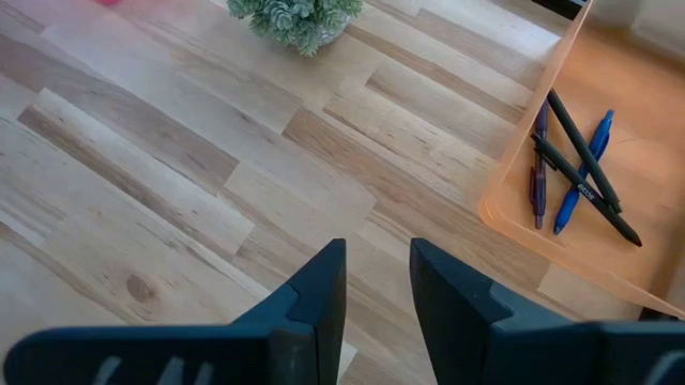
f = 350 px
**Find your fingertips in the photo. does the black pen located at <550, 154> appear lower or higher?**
higher

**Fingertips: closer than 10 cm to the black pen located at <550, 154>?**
no

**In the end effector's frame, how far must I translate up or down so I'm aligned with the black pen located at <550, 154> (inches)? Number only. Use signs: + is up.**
-0.9

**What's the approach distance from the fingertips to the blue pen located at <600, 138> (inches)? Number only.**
9.4

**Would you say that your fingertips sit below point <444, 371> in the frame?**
no

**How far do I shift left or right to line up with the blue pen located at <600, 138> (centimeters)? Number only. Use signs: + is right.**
23.5

